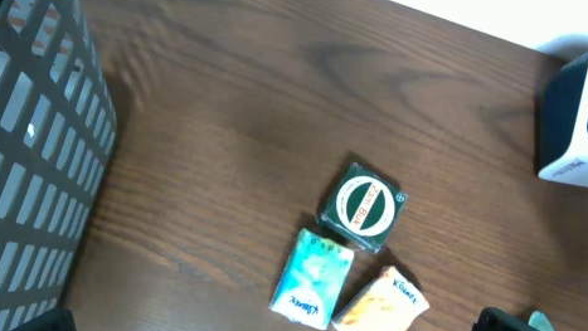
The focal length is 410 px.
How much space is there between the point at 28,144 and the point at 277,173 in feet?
0.75

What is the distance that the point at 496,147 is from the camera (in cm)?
45.1

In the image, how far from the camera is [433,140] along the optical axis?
0.44 m

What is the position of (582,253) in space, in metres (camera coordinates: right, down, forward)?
(0.298, 0.092, 0.431)

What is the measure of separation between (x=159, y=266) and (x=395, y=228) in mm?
229

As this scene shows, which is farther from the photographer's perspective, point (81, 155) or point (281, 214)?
point (281, 214)

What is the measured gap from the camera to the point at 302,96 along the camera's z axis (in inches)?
16.99

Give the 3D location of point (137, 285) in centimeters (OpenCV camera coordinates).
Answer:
(-14.0, 10.7, 35.4)

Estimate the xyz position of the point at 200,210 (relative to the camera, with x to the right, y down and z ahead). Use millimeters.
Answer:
(-88, 43, 381)

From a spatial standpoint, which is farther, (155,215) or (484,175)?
(484,175)

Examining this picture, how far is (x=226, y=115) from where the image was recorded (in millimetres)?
412

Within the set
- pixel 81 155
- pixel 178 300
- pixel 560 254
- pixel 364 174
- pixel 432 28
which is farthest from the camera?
pixel 432 28

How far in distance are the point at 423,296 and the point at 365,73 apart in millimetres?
237

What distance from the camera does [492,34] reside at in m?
0.49

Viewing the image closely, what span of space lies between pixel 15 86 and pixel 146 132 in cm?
21.3

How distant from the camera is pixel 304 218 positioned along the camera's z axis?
1.297ft

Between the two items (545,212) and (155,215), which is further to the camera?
(545,212)

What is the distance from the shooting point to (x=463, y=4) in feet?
1.51

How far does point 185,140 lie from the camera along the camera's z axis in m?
0.40

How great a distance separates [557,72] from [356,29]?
0.785 feet

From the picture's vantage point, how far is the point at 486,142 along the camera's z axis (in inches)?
17.74

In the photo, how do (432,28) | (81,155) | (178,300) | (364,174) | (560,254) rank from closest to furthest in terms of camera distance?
1. (81,155)
2. (178,300)
3. (364,174)
4. (560,254)
5. (432,28)

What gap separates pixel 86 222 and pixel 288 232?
18.8 centimetres
